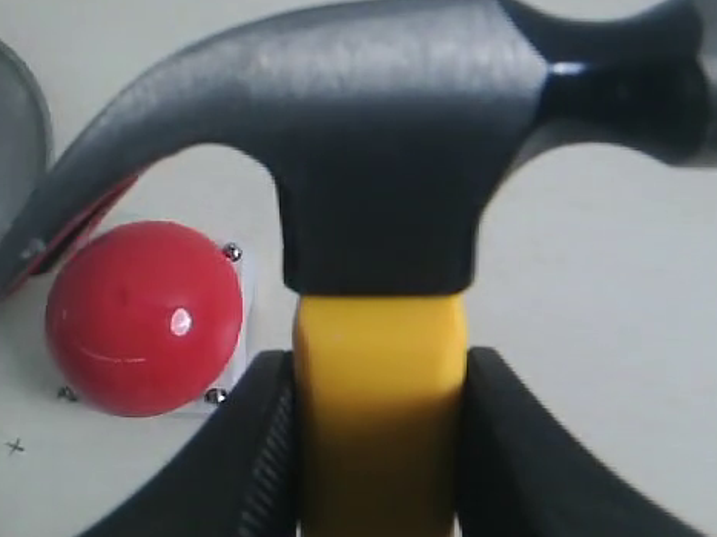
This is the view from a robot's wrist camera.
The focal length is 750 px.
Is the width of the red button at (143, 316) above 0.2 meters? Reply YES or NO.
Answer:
NO.
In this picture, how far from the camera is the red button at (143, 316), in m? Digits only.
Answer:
0.336
